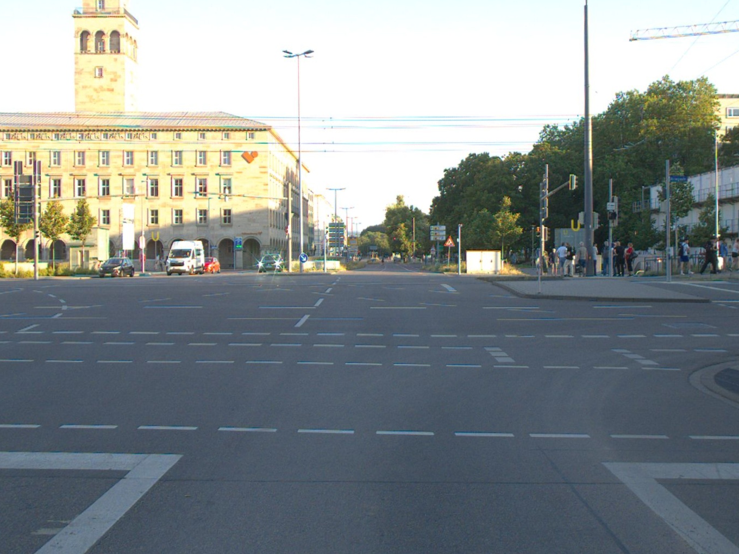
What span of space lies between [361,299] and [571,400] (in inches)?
657

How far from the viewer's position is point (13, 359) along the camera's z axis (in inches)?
494

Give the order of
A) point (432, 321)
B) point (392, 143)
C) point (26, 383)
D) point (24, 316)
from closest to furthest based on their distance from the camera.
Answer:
1. point (26, 383)
2. point (432, 321)
3. point (24, 316)
4. point (392, 143)

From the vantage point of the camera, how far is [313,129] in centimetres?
3853

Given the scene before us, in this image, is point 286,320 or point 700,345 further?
point 286,320

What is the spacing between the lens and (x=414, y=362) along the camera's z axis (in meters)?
12.6

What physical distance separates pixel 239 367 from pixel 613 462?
6.12m

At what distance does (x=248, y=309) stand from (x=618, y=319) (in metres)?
9.10

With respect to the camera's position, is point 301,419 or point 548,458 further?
point 301,419

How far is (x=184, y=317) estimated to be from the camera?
1992 cm

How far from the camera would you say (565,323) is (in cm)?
1831

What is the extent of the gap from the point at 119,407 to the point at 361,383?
3.03 meters

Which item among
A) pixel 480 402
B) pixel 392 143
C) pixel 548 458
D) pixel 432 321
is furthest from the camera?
pixel 392 143

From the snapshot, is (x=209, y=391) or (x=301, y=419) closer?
(x=301, y=419)

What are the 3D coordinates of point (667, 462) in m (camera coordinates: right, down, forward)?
(2.30, 1.36, 6.74)

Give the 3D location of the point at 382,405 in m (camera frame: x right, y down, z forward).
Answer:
(0.14, 1.27, 9.09)

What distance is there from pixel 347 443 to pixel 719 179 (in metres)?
77.2

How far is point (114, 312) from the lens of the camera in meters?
21.6

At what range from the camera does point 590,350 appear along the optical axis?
1406cm

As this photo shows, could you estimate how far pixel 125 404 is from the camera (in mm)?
8931

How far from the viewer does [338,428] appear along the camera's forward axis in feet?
26.0

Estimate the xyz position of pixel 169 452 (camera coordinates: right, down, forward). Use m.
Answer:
(-1.56, 1.30, 6.92)

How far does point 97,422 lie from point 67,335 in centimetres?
854
